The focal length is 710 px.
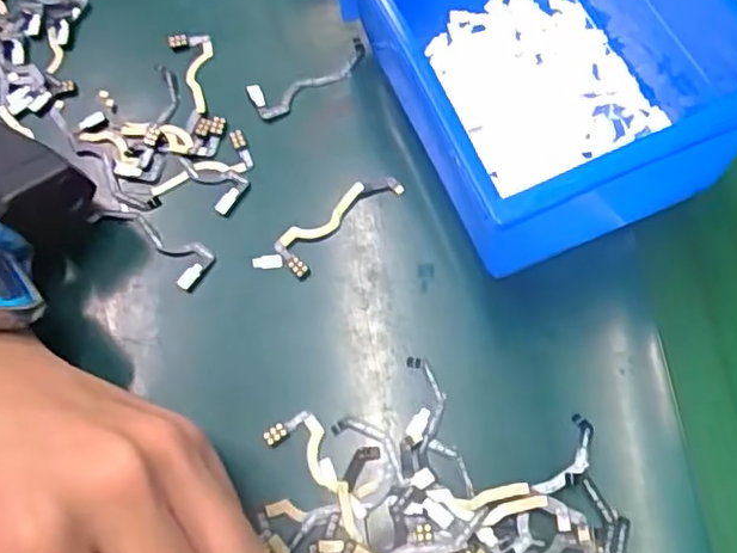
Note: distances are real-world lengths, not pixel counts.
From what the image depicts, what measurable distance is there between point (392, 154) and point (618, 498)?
0.488 ft

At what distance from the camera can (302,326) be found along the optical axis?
0.261 m

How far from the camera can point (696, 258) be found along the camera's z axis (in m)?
0.254

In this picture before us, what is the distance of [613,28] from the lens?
288mm

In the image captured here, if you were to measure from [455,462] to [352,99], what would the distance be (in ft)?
0.499

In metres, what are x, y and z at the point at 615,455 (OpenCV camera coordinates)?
(0.081, 0.059, 0.233)

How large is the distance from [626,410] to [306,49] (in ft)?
0.640

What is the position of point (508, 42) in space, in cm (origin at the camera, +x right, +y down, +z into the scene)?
(5.8, -9.6, 29.2)

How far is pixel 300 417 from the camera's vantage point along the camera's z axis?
0.248 metres

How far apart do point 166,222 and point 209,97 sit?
0.193 feet

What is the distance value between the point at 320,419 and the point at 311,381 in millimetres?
14

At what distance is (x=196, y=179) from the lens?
0.941 feet

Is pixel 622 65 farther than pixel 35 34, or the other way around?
pixel 35 34

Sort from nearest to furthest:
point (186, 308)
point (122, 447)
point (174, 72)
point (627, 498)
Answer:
point (122, 447)
point (627, 498)
point (186, 308)
point (174, 72)

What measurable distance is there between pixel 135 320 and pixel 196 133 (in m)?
0.081

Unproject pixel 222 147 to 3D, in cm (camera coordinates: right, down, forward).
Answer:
(-5.9, -5.3, 29.1)

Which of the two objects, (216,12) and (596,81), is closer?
(596,81)

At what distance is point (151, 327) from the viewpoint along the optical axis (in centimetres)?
26.5

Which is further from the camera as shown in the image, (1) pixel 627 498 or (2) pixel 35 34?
(2) pixel 35 34

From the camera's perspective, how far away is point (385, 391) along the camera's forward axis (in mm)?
250

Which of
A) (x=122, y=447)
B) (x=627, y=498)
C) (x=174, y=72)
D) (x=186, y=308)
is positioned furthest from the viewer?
(x=174, y=72)

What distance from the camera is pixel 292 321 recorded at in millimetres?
262

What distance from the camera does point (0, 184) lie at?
0.803 feet
